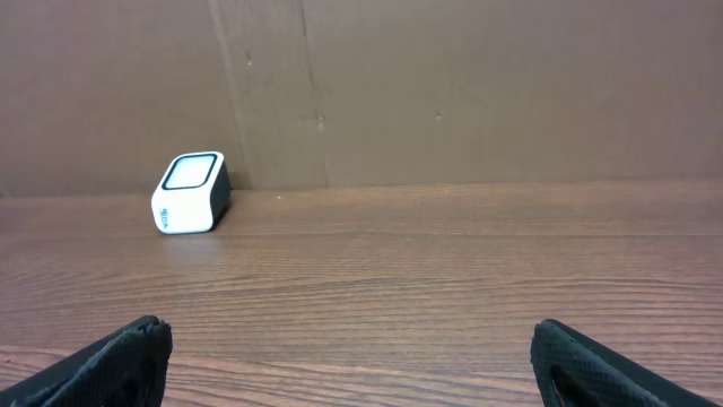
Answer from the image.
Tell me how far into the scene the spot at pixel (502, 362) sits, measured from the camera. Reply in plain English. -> From the viewpoint of this photo, the spot at pixel (502, 362) is 30 cm away.
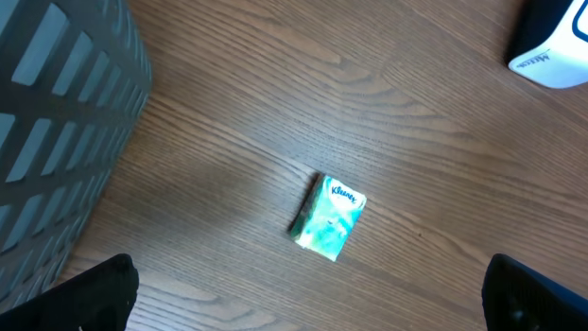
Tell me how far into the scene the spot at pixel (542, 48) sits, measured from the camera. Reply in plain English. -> From the viewpoint of this photo, the spot at pixel (542, 48) is 32 cm away.
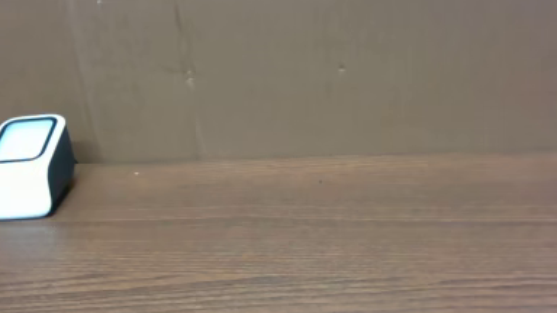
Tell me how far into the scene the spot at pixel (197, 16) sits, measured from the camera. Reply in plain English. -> From the viewpoint of this photo, the spot at pixel (197, 16) is 58 cm away.
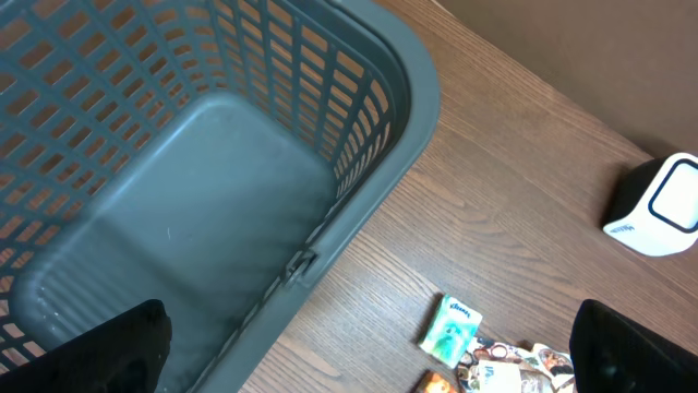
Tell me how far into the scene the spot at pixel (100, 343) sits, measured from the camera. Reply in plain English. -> From the viewpoint of this photo, the spot at pixel (100, 343) is 7 cm away.
